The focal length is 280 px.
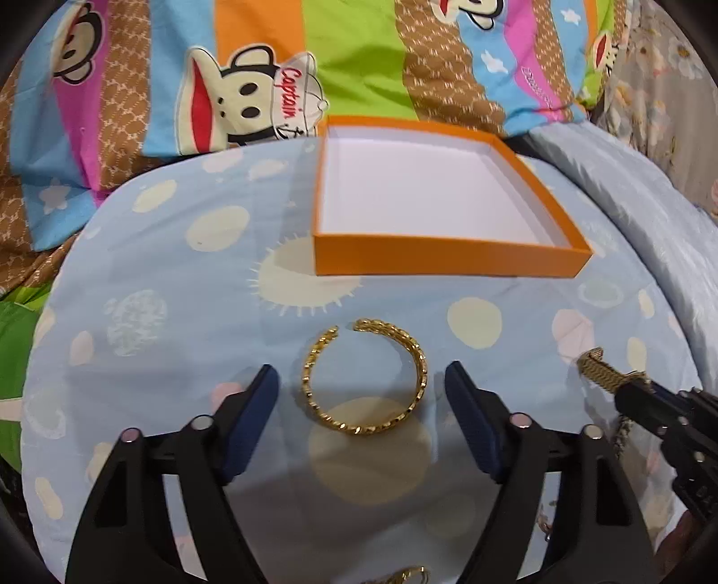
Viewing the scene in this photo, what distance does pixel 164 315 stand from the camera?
0.446 ft

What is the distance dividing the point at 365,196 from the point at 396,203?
0.024 meters

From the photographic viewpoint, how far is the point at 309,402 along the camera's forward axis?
4.56 inches

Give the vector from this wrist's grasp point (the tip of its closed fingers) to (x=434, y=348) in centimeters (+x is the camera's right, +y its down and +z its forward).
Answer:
(3.9, -0.6, 0.6)

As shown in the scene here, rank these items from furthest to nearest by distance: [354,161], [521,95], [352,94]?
[521,95], [352,94], [354,161]

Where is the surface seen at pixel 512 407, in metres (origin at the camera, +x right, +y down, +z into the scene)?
(0.079, 0.059, 0.117)

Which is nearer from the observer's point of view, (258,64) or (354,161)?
(354,161)

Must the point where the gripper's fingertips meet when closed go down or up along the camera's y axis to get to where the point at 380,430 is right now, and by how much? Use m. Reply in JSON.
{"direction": "down", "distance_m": 0.026}

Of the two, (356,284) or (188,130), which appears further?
(188,130)

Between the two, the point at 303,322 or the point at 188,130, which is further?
the point at 188,130

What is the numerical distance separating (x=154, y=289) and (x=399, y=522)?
19.1 centimetres

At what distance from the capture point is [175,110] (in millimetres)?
253

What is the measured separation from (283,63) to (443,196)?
0.980 feet

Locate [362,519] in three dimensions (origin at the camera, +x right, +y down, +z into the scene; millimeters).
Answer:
(2, 95, 86)

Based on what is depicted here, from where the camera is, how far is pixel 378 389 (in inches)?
4.84

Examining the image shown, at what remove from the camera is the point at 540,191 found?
8.30 inches

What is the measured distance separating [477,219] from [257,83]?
1.065ft

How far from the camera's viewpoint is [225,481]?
0.185 ft

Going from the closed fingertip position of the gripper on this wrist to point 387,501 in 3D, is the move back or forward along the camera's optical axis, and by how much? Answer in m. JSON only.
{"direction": "back", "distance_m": 0.039}

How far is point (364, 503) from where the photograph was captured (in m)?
0.091

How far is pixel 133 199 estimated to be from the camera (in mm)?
207

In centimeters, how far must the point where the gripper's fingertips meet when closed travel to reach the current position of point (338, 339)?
1.6

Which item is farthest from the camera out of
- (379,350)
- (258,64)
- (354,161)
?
(258,64)

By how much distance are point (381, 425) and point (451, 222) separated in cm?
15.5

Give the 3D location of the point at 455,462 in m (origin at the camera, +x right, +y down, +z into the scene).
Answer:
(0.044, 0.077, 0.102)

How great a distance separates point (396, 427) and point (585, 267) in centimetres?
22.1

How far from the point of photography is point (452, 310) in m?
0.151
